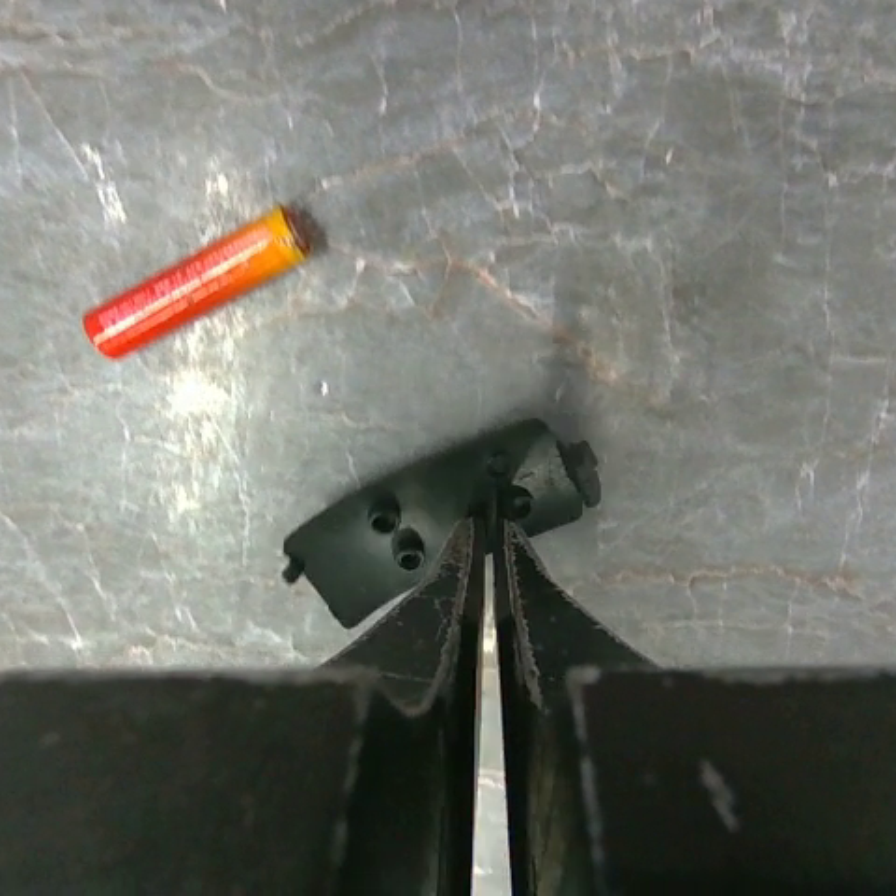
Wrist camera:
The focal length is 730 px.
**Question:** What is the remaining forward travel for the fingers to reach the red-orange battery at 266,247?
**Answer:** Roughly 1.1 in.

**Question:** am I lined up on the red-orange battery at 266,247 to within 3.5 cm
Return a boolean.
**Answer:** False

